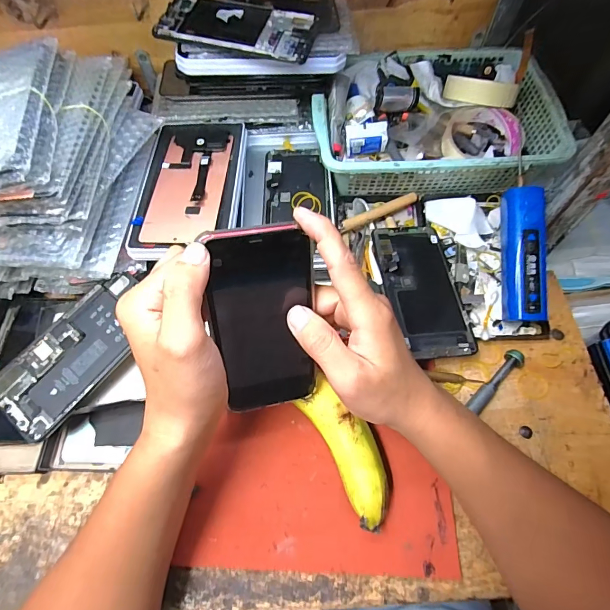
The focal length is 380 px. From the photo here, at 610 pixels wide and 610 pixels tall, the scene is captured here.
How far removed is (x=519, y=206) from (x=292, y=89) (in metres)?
0.28

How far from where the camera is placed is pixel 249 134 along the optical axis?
46.2cm

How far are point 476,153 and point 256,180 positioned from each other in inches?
10.30

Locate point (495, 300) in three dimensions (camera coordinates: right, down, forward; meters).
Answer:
(0.198, -0.005, 0.395)

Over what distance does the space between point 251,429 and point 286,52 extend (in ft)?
1.16

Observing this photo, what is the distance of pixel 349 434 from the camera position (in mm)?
308

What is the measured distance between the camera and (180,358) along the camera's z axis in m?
0.21

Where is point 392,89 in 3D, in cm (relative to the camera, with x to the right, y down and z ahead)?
(10.0, -24.7, 43.5)

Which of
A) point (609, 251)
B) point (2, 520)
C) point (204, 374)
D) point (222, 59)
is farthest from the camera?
point (609, 251)

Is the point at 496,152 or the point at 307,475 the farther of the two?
the point at 496,152

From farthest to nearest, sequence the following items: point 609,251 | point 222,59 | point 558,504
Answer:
point 609,251 → point 222,59 → point 558,504

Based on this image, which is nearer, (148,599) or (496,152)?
(148,599)

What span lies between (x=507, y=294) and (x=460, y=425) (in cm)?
17.1

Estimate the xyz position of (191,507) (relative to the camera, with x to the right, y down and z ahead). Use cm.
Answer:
(-9.5, 17.0, 31.9)

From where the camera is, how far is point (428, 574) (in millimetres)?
293

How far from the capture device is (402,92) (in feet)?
1.43

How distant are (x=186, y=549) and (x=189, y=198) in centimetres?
31.4

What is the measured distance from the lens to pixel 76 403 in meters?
0.33

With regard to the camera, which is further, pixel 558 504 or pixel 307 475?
pixel 307 475

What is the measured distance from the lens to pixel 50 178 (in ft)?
0.97

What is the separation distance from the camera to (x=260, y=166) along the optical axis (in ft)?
1.46

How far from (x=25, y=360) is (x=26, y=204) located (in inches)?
5.39

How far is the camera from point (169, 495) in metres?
0.24
